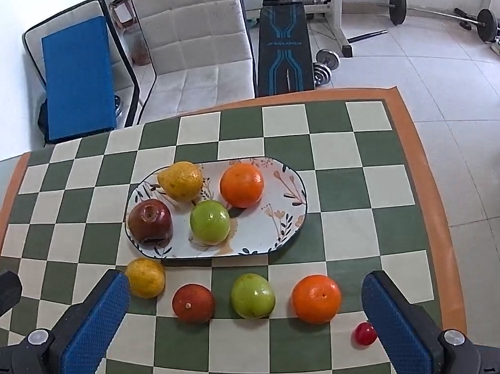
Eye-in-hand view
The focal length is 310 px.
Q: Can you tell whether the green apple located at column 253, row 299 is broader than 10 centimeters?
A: no
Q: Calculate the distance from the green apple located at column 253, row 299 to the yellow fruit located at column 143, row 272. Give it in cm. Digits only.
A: 14.9
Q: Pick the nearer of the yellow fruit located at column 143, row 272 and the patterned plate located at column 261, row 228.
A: yellow fruit
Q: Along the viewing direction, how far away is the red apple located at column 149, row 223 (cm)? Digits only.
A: 40.5
